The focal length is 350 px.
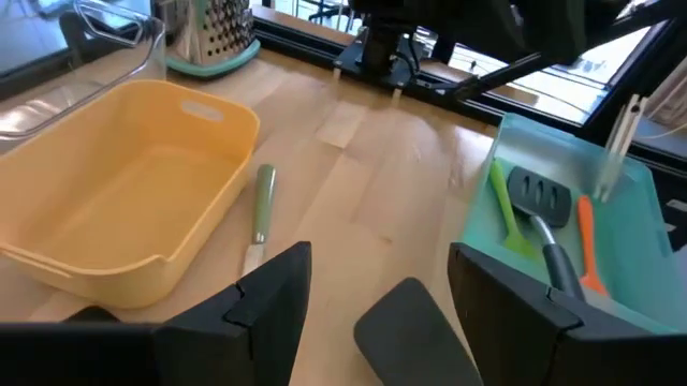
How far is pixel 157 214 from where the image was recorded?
33.4 cm

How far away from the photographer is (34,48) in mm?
462

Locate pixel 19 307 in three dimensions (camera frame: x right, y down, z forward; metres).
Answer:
(-0.244, 0.083, 0.258)

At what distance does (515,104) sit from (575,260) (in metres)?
0.308

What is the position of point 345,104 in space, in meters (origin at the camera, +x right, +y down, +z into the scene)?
(-0.003, -0.142, 0.536)

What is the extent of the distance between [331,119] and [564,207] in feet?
1.087

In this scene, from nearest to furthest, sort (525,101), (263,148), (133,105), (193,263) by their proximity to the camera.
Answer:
1. (193,263)
2. (133,105)
3. (263,148)
4. (525,101)

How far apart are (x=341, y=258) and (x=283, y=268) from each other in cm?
26.2

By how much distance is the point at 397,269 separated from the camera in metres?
0.345

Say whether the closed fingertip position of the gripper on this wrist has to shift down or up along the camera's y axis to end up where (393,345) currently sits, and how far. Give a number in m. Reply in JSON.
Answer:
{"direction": "down", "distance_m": 0.090}

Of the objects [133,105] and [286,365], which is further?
[133,105]

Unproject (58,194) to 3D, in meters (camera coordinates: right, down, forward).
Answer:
(-0.252, -0.002, 0.300)

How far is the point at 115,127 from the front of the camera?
1.133 feet

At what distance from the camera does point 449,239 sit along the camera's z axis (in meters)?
0.385

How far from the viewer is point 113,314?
26.4 cm

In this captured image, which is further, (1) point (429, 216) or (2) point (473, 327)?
(1) point (429, 216)

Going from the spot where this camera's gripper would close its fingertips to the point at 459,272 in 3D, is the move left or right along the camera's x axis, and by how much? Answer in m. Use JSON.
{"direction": "right", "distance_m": 0.022}

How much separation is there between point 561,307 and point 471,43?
0.192 meters

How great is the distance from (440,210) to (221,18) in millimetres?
393

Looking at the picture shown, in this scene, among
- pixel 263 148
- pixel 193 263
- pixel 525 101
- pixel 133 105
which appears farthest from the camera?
pixel 525 101

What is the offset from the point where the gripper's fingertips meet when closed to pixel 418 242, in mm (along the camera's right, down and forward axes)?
(66, 31, 263)

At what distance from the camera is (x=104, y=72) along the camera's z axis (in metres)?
0.479

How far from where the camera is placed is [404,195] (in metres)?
0.419

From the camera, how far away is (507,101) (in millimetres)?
598

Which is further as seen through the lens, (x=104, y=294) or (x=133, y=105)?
(x=133, y=105)

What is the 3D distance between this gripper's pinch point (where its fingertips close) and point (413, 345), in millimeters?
183

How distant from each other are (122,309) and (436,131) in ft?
1.474
